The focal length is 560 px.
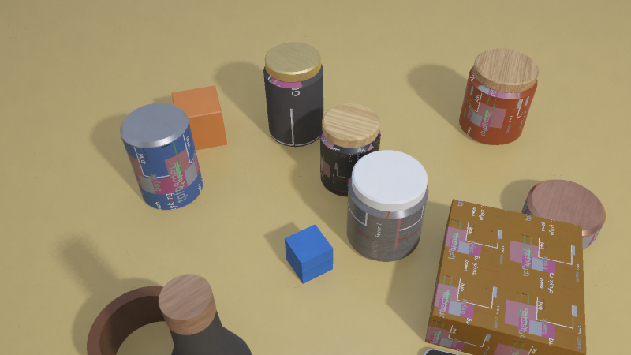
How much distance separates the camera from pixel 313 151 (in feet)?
2.42

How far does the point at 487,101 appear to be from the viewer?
69.1 cm

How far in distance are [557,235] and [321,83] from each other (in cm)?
32.3

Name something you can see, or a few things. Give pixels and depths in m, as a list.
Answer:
- box [510,289]: 0.524 m
- jar [386,205]: 0.544 m
- can [567,206]: 0.618 m

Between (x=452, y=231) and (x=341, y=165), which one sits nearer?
(x=452, y=231)

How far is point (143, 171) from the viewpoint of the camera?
2.035ft

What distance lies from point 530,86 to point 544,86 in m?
0.17

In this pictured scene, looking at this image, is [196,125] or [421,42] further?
[421,42]

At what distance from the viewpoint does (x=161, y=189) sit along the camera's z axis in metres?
0.64

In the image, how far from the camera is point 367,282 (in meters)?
0.59

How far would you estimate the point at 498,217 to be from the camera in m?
0.58

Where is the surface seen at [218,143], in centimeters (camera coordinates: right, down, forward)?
(-12.9, -4.5, 74.3)

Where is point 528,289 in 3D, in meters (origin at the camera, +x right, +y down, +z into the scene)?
(0.201, 0.106, 0.524)

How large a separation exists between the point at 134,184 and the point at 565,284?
1.653ft

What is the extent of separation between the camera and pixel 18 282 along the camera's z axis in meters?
0.60

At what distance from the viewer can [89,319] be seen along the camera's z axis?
57.0 centimetres

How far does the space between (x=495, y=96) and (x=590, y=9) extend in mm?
452

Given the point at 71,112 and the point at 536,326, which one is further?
the point at 71,112
